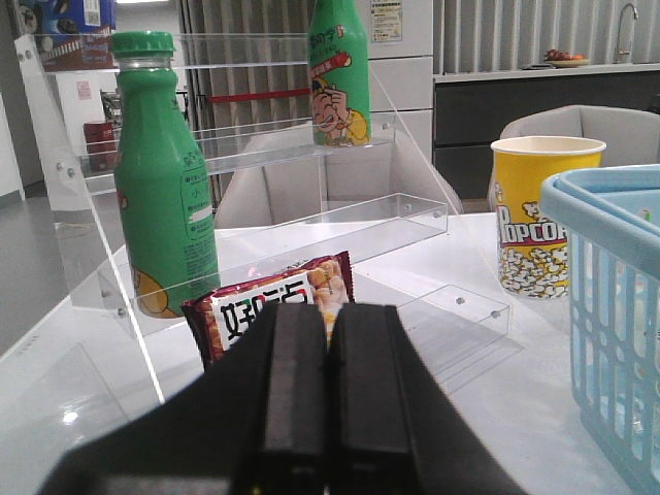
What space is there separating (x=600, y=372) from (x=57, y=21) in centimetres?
51.1

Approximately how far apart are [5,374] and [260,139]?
345 millimetres

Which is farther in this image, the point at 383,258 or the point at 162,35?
the point at 383,258

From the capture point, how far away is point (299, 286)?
38.8cm

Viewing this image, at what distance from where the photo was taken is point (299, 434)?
7.4 centimetres

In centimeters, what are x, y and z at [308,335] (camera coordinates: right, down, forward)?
(-0.4, 2.2, 10.2)

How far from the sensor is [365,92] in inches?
21.34

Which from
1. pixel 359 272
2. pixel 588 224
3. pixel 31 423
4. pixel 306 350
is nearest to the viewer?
pixel 306 350

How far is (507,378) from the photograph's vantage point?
457mm

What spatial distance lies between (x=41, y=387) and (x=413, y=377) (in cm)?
50.9

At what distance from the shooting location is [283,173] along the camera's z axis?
1.08 m

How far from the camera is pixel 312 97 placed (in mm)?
559

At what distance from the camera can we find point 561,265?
583 millimetres

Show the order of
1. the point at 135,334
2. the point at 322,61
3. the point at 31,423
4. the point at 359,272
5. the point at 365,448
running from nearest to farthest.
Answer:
the point at 365,448
the point at 135,334
the point at 31,423
the point at 322,61
the point at 359,272

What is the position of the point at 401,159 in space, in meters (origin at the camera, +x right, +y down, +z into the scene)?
(0.152, -0.140, 1.086)

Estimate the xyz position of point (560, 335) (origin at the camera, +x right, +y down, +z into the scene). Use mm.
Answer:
(235, 114, 522)

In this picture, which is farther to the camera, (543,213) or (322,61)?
(322,61)

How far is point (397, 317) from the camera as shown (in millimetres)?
108

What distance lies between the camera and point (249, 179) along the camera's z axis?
1.04m

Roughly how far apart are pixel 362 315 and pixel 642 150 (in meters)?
1.16

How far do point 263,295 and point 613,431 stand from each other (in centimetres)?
25.9

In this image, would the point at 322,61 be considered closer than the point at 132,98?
No

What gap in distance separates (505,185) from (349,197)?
22.53 inches
